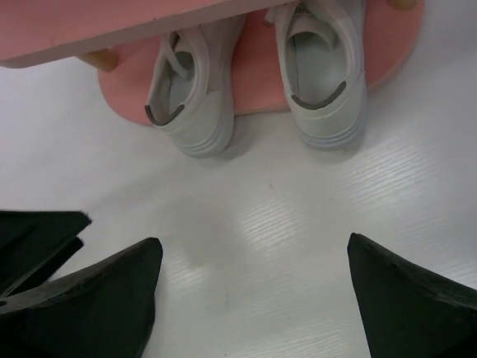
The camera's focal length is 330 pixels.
Measured sideways from the fingers, the position of the white sneaker near (189, 105) is 6.2cm left.
The distance between the camera and the white sneaker near (189, 105) comes out to 29.2cm.
Along where the gripper points, the separation between its tips and the wooden post near (103, 59) is 30.8cm.
Relative to my fingers, the wooden post near (103, 59) is on my left.
